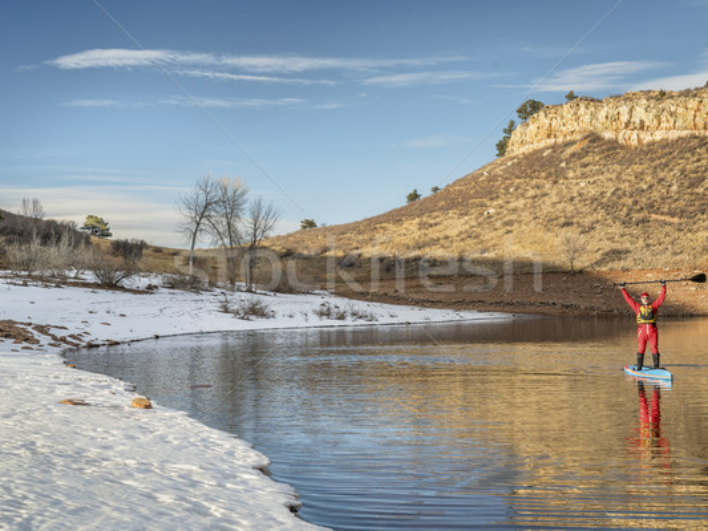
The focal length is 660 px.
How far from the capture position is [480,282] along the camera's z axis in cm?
6787

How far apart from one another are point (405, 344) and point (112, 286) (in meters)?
22.8

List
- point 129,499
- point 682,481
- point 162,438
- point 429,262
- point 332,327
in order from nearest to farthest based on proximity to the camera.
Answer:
1. point 129,499
2. point 682,481
3. point 162,438
4. point 332,327
5. point 429,262

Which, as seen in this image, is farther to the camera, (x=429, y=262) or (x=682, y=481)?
(x=429, y=262)

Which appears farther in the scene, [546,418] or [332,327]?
[332,327]

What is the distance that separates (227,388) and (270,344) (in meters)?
11.5

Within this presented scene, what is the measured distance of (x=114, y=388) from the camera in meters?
14.0

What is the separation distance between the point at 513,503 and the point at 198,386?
1013 cm

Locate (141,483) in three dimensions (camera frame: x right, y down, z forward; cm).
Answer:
(-223, 229, 696)

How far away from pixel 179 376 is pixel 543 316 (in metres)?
37.4

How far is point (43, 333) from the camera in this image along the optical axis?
80.7ft

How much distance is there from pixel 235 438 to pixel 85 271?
40162mm

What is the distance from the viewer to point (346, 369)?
62.1ft

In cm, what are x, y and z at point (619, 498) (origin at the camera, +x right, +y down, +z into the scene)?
(280, 246, 697)

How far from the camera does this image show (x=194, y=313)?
36.6m

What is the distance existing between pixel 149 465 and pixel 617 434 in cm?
684

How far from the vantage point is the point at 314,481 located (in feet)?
26.1

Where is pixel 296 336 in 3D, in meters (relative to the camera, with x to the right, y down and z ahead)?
(-2.72, 3.39, 31.55)

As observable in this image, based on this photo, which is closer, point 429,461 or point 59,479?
point 59,479

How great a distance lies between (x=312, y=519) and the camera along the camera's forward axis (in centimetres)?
661

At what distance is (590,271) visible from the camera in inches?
2545

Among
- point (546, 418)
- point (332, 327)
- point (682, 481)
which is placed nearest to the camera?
point (682, 481)

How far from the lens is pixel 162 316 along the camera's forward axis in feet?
112
